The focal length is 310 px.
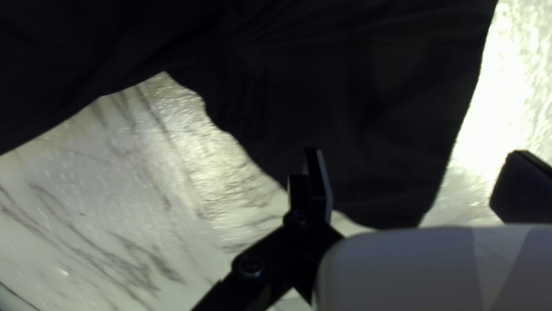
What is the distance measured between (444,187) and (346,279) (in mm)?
214

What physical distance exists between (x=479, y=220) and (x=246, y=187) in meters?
0.195

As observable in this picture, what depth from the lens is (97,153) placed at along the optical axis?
0.840 feet

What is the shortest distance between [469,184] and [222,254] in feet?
0.714

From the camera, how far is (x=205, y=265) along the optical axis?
298 mm

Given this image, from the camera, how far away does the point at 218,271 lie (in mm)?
301

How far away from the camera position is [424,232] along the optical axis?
0.267 ft

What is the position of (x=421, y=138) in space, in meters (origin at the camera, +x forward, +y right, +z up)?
(0.229, 0.104, 0.019)

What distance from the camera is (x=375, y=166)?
23.2 centimetres

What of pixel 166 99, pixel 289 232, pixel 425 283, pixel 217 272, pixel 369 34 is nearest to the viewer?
pixel 425 283

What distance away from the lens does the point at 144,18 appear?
199 millimetres

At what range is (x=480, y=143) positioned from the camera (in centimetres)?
23.5

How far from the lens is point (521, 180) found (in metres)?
0.130

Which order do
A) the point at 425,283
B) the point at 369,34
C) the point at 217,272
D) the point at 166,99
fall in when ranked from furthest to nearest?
1. the point at 217,272
2. the point at 166,99
3. the point at 369,34
4. the point at 425,283

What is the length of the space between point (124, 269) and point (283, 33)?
0.860 feet

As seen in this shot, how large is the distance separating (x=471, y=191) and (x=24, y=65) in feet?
1.126

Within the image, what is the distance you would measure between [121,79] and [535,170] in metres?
0.236

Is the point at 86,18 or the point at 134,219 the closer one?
the point at 86,18

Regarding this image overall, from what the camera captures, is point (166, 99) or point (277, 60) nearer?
point (277, 60)

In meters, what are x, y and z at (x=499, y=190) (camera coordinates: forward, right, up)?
(0.143, 0.100, -0.012)

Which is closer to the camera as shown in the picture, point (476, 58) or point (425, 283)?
point (425, 283)

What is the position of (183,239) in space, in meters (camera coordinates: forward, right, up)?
(0.287, -0.086, -0.068)

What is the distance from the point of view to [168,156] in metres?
0.254
